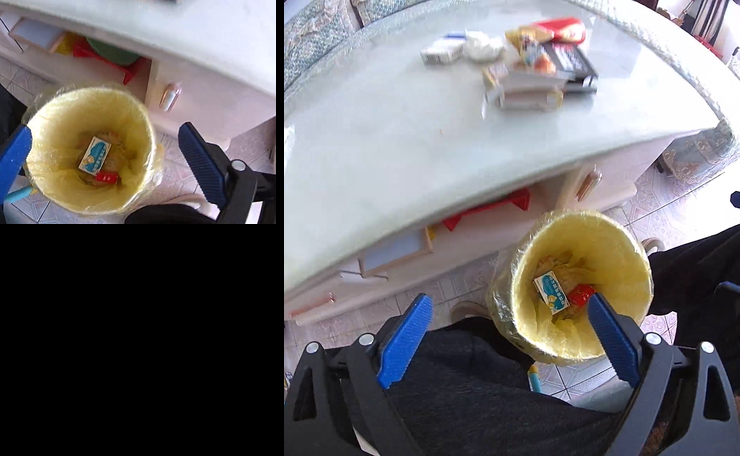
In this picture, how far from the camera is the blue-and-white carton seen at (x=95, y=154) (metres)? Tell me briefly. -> 0.595 metres or so.
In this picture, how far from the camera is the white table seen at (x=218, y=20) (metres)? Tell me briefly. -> 0.240 metres or so.
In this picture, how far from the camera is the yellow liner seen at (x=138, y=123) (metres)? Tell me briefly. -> 0.381 metres or so.
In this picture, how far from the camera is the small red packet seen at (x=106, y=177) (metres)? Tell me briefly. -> 0.531 metres or so.
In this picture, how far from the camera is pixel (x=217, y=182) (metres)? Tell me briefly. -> 0.078 metres or so.
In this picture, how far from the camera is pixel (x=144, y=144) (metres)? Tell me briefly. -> 0.383 metres or so.
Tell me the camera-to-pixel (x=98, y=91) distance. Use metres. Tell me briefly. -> 0.382 metres from the camera.
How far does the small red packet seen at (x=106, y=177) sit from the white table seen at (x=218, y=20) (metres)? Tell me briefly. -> That's roughly 0.467 metres.
